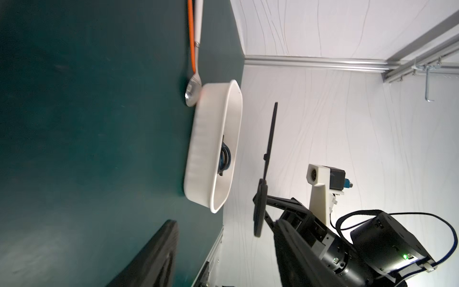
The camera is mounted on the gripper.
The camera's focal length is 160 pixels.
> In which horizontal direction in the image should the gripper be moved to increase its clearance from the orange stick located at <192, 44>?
Right.
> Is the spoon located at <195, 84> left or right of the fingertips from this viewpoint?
Left.
